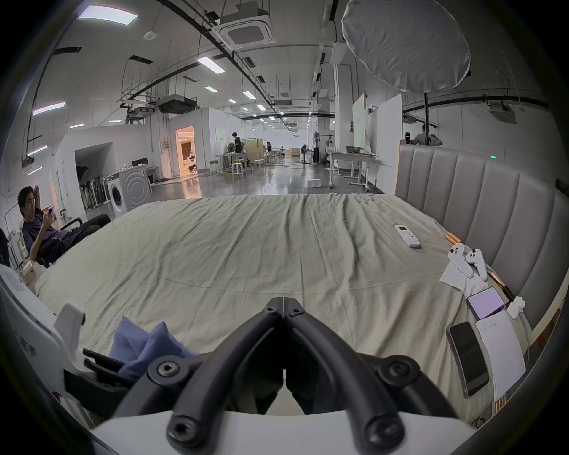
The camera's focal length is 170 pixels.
The distance between the camera and point (396, 113) comes out to 1.83 metres.
The real-world distance between point (296, 134) and point (263, 189) is approximately 4.62 metres.
Measured from the camera, point (263, 189) is 3.42 metres away.
